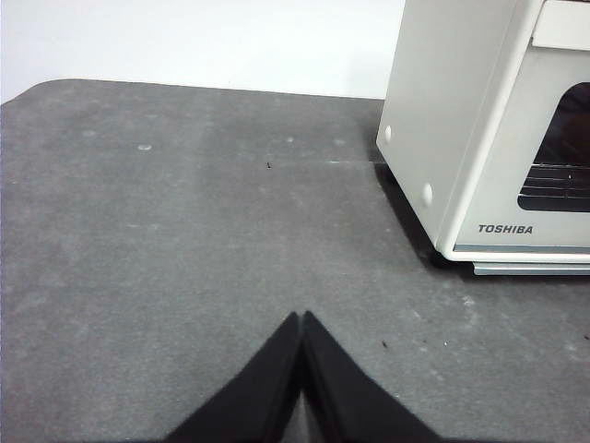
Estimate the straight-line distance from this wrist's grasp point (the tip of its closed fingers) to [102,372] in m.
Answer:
0.170

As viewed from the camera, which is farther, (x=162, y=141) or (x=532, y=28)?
(x=162, y=141)

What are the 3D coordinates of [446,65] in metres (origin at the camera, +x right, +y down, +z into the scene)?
(0.105, -0.114, 0.305)

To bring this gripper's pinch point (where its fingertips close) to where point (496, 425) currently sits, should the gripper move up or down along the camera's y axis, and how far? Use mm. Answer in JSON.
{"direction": "down", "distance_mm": 83}

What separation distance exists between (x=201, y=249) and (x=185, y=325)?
3.19 inches

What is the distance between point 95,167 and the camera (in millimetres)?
437

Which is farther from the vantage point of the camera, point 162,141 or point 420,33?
point 162,141

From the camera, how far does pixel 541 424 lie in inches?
9.28

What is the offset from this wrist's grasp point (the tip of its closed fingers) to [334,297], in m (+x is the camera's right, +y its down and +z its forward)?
(0.023, 0.026, 0.183)

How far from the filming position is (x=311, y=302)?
30.0 centimetres

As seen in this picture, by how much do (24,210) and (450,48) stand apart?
0.368m

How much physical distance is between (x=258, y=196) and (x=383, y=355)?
0.695 ft

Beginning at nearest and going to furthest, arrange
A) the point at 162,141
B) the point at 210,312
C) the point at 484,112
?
1. the point at 484,112
2. the point at 210,312
3. the point at 162,141

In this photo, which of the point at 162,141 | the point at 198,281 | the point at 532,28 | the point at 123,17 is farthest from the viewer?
the point at 123,17

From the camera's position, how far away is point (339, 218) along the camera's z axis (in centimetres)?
39.8

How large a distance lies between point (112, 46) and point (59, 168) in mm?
312

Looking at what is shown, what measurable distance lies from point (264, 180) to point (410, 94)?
0.170 m

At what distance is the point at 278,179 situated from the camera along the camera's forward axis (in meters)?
0.452

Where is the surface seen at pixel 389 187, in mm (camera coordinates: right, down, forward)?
(96, -37, 458)

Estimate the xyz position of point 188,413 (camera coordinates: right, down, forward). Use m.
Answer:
(-0.060, 0.101, 0.222)

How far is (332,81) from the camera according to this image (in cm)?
71.3

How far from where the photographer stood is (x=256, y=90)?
70.9 cm

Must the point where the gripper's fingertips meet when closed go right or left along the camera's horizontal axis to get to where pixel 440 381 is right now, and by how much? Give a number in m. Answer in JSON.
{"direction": "right", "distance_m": 0.082}

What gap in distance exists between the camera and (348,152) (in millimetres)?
529

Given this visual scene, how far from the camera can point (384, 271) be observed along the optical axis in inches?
13.22

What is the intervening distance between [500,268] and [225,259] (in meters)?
0.212

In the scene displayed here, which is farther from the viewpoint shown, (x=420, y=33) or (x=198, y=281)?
(x=420, y=33)
